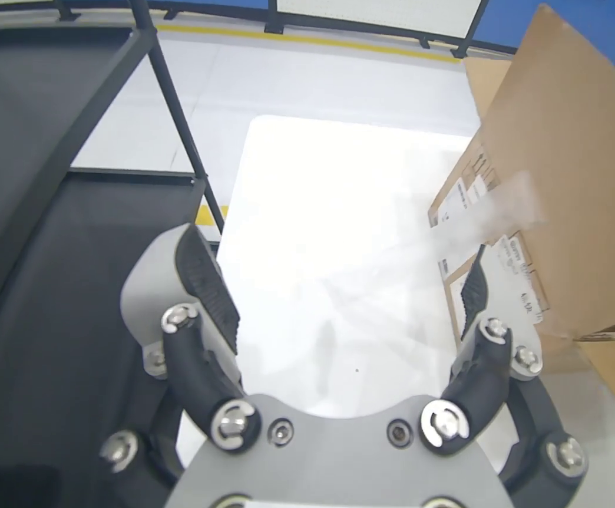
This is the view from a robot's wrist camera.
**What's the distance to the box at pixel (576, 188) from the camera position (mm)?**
Approx. 155 mm.

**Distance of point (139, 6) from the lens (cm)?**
Approx. 40.4 cm.

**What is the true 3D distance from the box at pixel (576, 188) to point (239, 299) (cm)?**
Approx. 33.0 cm.

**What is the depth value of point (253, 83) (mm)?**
Approx. 1643 mm.

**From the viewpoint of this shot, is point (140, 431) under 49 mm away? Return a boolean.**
False

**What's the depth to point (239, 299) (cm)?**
Approx. 34.6 cm.

